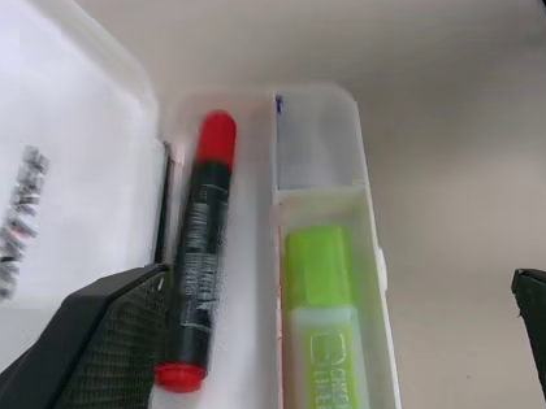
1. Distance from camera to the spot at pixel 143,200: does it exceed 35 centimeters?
Nope.
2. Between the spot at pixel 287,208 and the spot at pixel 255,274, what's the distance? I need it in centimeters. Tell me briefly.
I'd say 3.0 centimeters.
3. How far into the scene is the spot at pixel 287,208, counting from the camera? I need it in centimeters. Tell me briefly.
Somewhere near 20.2 centimeters.
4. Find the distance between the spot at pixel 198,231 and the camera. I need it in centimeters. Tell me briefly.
Roughly 18.9 centimeters.
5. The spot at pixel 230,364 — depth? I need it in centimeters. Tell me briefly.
Depth: 17.1 centimeters.
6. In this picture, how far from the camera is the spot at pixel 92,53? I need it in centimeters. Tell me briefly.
Somewhere near 19.3 centimeters.
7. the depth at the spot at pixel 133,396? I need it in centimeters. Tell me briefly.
8.0 centimeters, roughly.
